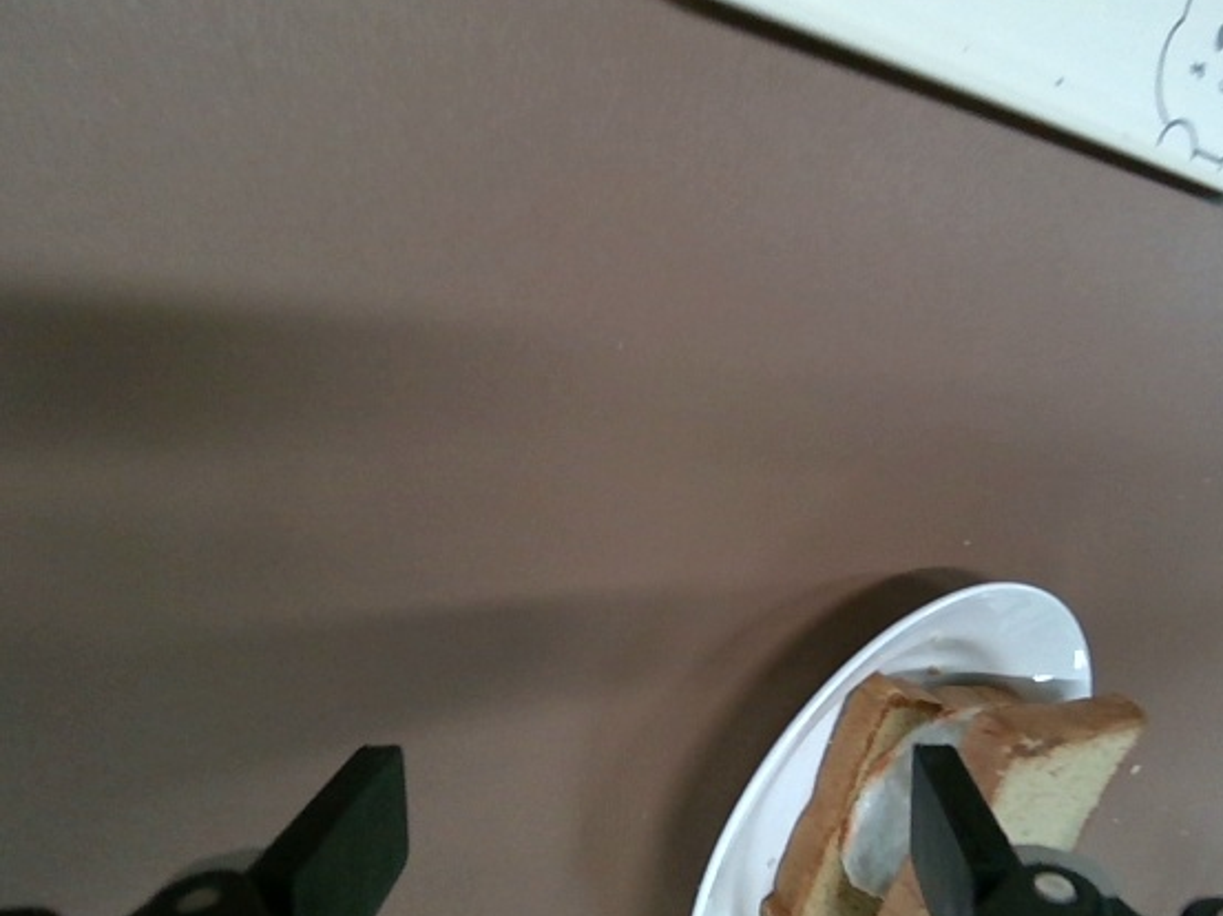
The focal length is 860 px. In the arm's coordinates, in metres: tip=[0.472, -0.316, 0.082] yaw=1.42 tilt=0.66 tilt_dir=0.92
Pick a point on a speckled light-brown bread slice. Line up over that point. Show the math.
Speckled light-brown bread slice: at (812, 903)
Going straight down, the gripper lands at: (497, 574)
Offset right in the image ~ 0.087 m
Offset up in the image ~ -0.152 m
Image right, in the arm's axes = (cos(yaw), sin(yaw)) = (cos(1.42), sin(1.42)) = (0.150, 0.989)
Image up, in the arm's axes = (-sin(yaw), cos(yaw)) = (-0.989, 0.150)
Move = offset right * image right + offset up * image up = 0.087 * (0.150, 0.989) + (-0.152) * (-0.989, 0.150) = (0.163, 0.063) m
Goal = tip + move = (0.472, -0.316) + (0.163, 0.063) = (0.635, -0.253) m
Distance to move = sqrt(0.163**2 + 0.063**2) = 0.175 m
Lined up before the move (within 0.02 m)? 0.175 >= 0.02, so no
